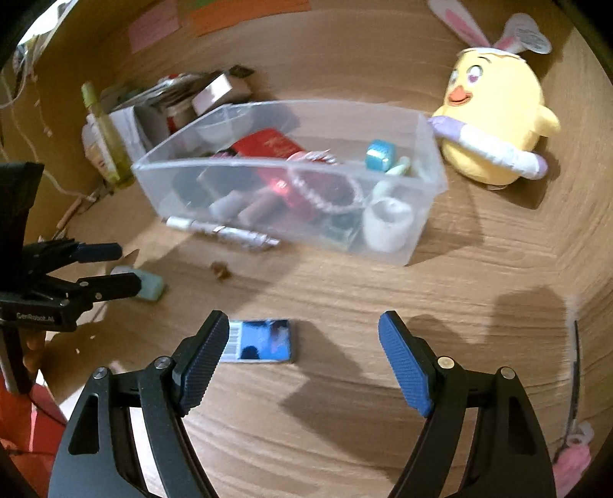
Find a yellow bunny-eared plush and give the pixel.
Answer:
(494, 119)

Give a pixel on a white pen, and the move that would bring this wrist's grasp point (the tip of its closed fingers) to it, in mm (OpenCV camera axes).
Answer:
(226, 232), offset (-66, -55, 68)

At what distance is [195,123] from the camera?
0.23 metres

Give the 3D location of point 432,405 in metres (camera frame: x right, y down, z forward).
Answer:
(0.040, 0.046, 0.053)

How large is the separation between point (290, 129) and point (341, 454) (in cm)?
31.8

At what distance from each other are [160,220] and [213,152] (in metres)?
0.11

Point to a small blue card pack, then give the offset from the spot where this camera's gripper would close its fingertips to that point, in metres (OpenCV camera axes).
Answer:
(261, 341), offset (-0.025, 0.016, 0.003)

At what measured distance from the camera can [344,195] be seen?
13.4 centimetres

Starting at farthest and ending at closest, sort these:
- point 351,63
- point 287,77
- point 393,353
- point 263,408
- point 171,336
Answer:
point 287,77
point 351,63
point 171,336
point 263,408
point 393,353

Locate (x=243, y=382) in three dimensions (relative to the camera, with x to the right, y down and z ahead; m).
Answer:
(-0.035, 0.076, 0.123)

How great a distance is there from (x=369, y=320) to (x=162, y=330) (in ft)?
0.49

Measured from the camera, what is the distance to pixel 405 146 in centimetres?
23.4

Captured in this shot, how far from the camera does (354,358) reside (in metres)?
0.13

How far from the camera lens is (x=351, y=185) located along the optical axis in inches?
4.97

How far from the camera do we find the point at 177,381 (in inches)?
2.38

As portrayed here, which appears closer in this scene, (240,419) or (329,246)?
(240,419)

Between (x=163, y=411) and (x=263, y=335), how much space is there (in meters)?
0.09

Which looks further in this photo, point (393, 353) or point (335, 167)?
point (335, 167)

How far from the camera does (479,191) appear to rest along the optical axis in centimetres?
21.7

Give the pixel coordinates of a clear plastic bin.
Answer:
(423, 213)

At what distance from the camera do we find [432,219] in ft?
0.64
